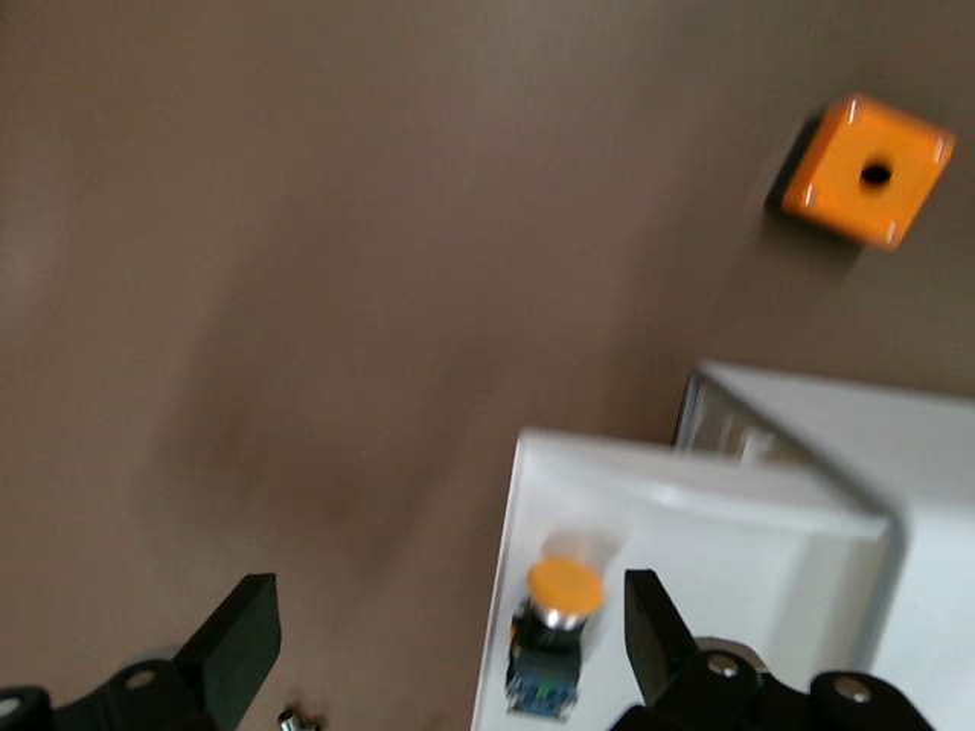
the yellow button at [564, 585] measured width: 4 centimetres
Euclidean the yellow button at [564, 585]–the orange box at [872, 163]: 36 centimetres
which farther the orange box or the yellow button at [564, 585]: The orange box
